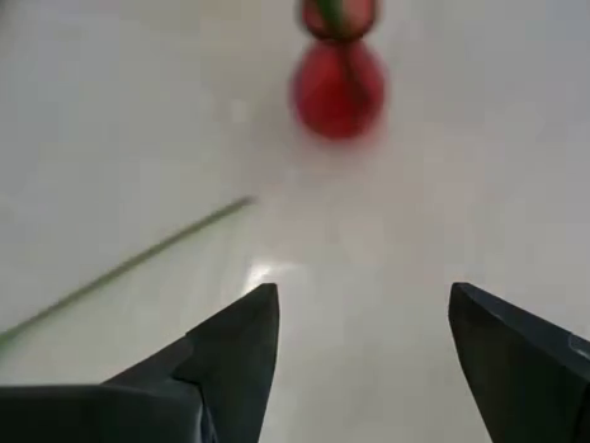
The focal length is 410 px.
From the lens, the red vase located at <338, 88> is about 25.0 centimetres away.
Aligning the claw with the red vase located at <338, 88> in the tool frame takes 0.4 centimetres left and 5.2 centimetres up.
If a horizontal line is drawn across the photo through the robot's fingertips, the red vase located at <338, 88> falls above it.
